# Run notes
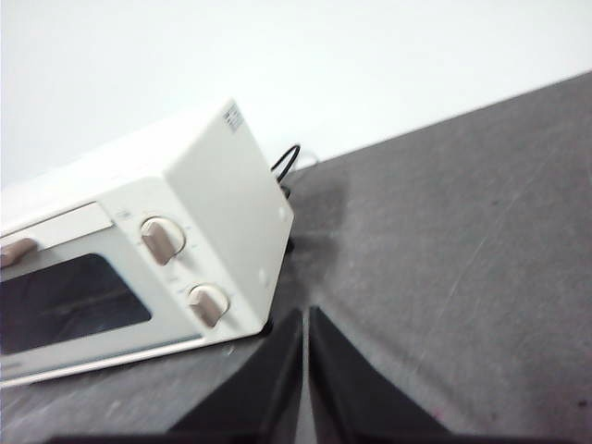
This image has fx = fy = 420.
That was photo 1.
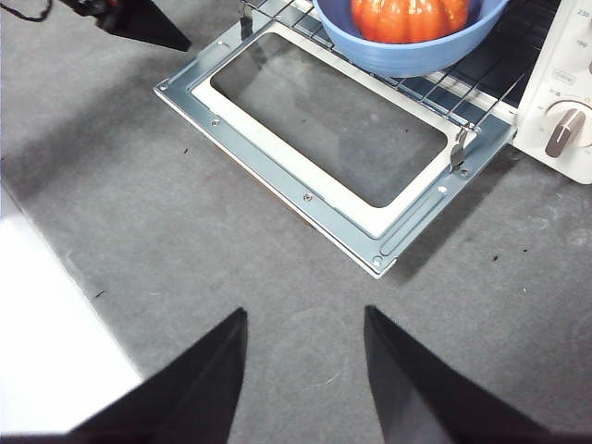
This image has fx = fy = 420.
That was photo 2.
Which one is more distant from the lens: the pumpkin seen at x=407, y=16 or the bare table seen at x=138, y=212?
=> The bare table
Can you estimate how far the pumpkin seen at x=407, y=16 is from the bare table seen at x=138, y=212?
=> About 28.6 cm
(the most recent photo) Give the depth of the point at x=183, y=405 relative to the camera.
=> About 7.5 cm
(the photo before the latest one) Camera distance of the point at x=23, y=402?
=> About 48.7 cm
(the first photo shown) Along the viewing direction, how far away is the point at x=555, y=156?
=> About 48.1 cm
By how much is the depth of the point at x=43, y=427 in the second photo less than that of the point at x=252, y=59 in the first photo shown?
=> 35.2 cm
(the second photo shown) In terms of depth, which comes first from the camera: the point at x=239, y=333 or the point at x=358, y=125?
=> The point at x=239, y=333
